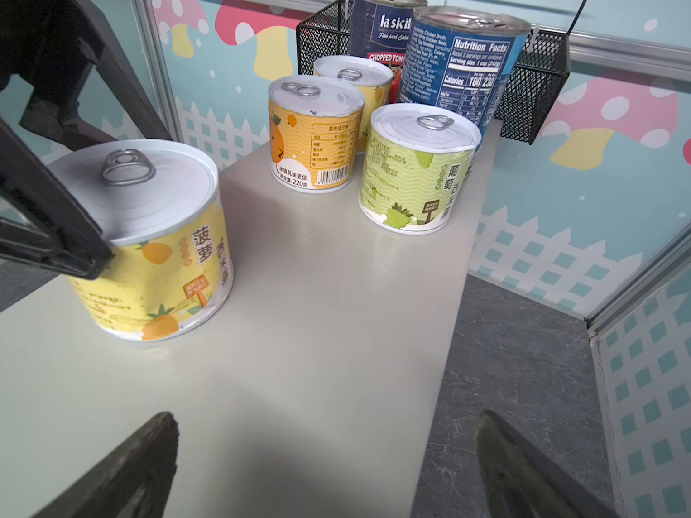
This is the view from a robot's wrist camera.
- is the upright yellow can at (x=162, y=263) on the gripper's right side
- no
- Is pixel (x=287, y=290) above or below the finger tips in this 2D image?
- above
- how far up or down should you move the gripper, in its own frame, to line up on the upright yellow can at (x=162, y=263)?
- 3.1 cm up
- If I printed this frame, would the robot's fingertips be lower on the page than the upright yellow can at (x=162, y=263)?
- yes
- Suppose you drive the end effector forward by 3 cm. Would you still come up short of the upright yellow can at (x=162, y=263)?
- yes
